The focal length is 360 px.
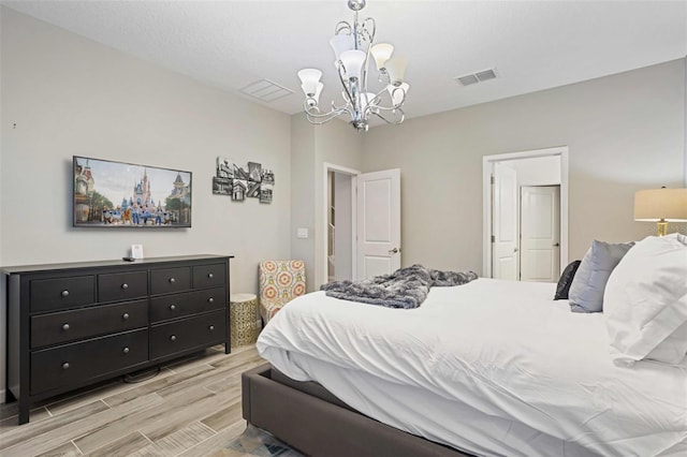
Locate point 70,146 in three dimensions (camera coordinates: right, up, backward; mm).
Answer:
(-2122, 638, -2764)

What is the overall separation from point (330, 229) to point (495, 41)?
4.47m

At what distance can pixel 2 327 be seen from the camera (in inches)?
97.2

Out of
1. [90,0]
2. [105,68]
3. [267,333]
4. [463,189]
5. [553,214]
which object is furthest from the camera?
[553,214]

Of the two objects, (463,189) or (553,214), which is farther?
(553,214)

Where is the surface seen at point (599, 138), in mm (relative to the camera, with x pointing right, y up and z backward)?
(2535, 888, -3523)

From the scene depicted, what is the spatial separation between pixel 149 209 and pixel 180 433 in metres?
1.93

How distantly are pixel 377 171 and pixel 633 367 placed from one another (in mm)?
4156

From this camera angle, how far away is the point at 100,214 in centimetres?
287

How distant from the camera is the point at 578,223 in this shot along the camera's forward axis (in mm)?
3648

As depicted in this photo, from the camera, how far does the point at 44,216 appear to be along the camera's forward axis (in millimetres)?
2623

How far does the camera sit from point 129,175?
10.0 feet

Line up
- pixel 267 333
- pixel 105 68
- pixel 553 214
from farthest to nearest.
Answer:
pixel 553 214, pixel 105 68, pixel 267 333

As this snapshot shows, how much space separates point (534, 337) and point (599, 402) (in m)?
0.33

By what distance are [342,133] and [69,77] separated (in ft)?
9.82

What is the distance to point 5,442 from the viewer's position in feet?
6.64

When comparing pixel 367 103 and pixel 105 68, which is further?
pixel 105 68

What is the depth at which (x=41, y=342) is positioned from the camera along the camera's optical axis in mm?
2297

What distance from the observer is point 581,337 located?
1.40 metres

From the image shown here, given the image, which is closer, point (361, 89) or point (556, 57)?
point (361, 89)

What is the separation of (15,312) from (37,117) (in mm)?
1393

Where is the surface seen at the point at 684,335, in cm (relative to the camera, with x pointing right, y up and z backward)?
(110, -34, -115)

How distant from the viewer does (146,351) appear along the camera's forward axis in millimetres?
2840
